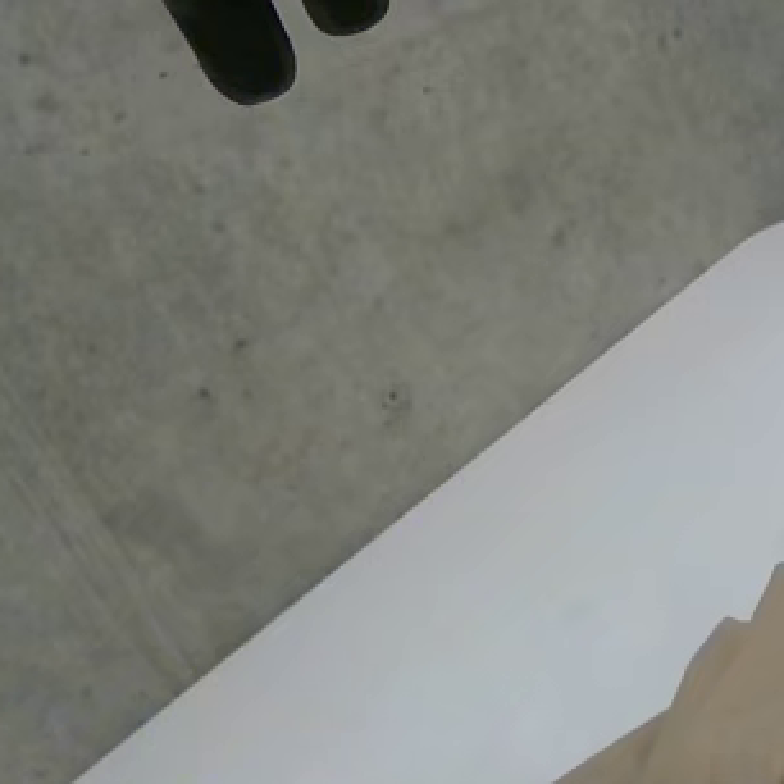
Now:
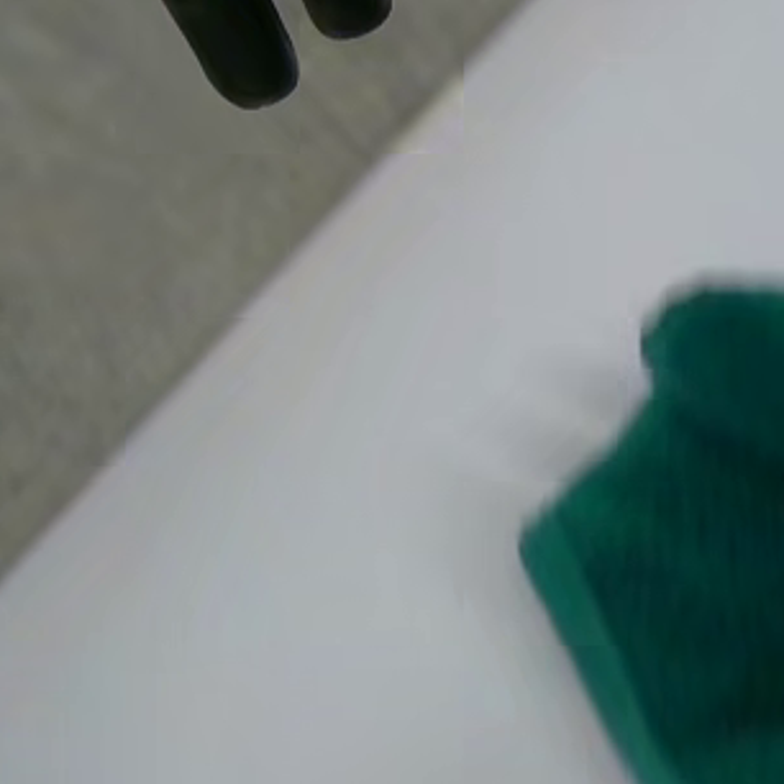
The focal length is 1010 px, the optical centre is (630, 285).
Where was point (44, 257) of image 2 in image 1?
out of view
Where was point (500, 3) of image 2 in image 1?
[346, 538]
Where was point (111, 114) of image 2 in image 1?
out of view
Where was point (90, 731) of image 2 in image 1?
out of view
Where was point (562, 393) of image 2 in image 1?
out of view
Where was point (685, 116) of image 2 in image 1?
out of view
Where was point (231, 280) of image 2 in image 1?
out of view
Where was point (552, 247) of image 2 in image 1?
out of view
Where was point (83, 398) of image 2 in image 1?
out of view
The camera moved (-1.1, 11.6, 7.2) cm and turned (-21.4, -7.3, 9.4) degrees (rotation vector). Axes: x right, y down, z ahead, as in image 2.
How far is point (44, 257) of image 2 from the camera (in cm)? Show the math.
Match in image 1: out of view, so can't triangulate
Estimated depth ≈ 53.6 cm
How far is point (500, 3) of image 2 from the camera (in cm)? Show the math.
Match in image 1: (346, 538)
Lens distortion: small
Without the rotation = (346, 538) rotated by (21.4, 7.3, -9.4) degrees = (500, 185)
Shift in y = 185 − 3 = 182 px
Pixels from centre = 185 − 285 = -100 px
Depth = (focal length × move down − pixels from centre × move ahead) ÷ shift = (1010 × 11.6 − (-100) × 7.2) ÷ 182 = (11716 − (-720)) ÷ 182 = 12436 ÷ 182 = 68.3 cm
